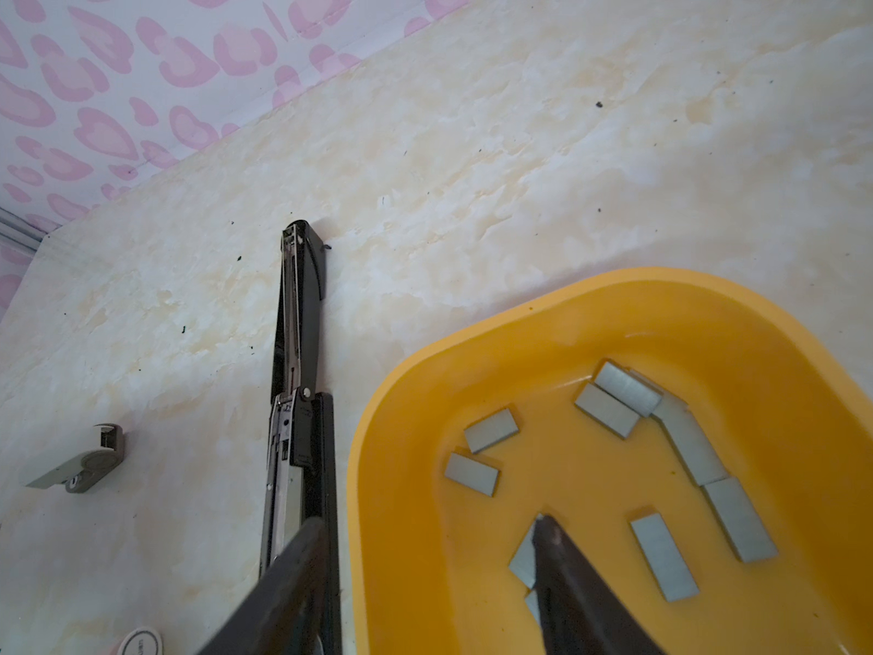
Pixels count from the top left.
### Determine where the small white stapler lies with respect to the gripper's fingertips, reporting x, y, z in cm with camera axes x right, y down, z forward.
(-27.7, 5.0, 19.8)

